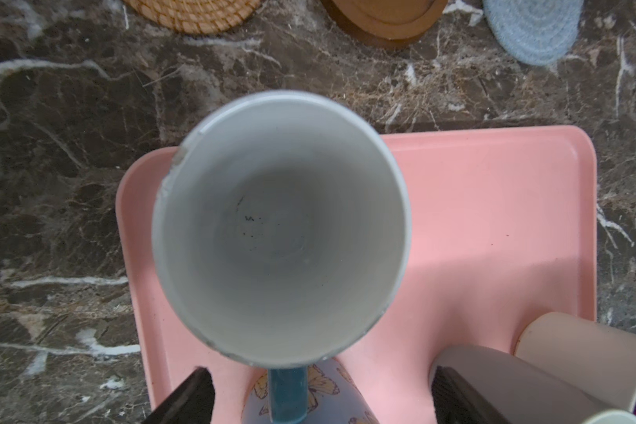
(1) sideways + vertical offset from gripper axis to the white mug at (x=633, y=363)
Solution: Right: 207 millimeters, down: 61 millimeters.
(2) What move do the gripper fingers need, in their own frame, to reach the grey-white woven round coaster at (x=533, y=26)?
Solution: Right: 182 millimeters, up: 136 millimeters, forward: 209 millimeters.
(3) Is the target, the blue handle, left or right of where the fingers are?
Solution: Left.
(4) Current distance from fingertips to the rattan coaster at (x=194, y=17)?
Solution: 205 millimeters.
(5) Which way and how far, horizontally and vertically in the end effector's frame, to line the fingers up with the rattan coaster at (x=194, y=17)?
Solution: Left: 77 millimeters, up: 128 millimeters.
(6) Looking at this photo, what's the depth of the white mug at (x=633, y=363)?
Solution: 174 millimeters.
